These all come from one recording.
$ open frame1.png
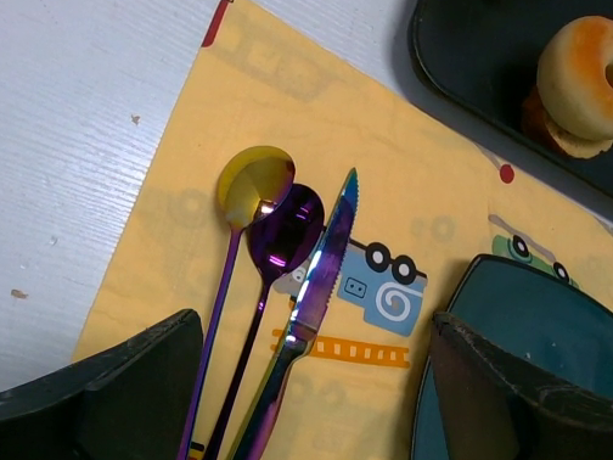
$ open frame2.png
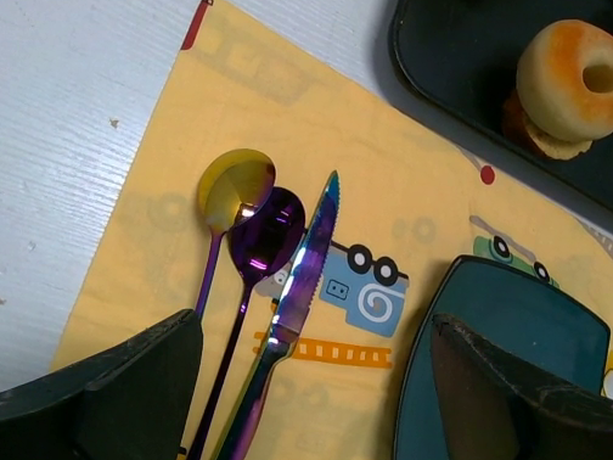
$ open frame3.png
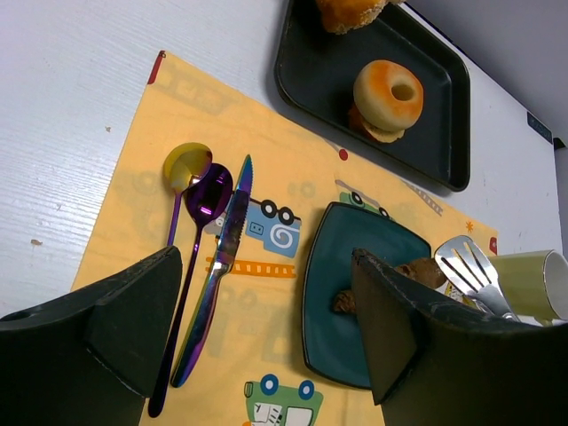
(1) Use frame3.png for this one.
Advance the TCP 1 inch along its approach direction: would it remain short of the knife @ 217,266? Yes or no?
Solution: Yes
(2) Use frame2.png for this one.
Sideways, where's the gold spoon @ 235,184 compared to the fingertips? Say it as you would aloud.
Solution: Two inches to the left
